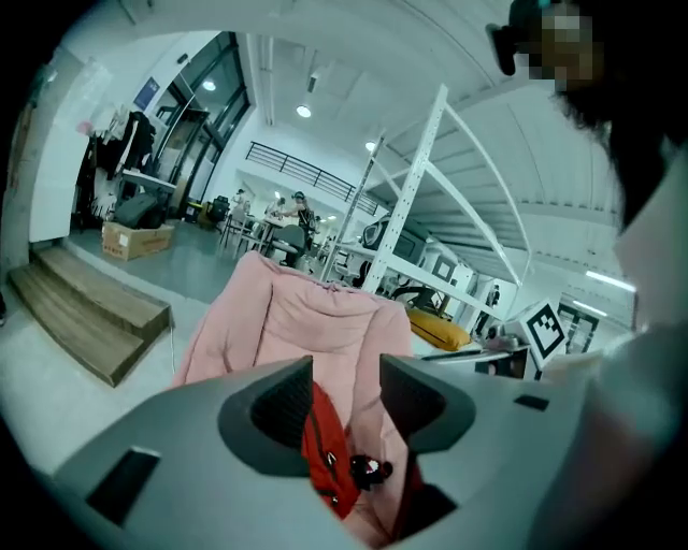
How far into the scene is point x=338, y=207, counting from the camera in cm?
568.9 cm.
Would you say point x=381, y=269 or point x=301, y=341 is farther from the camera?
Point x=381, y=269.
camera to point x=341, y=243 longer than camera to point x=457, y=213? Write 1 for yes and 0 for no.
1
From the camera, how far is point x=257, y=317 in cm?
43.7 cm.
distance from camera to point x=213, y=229 in cm?
352.5 cm.
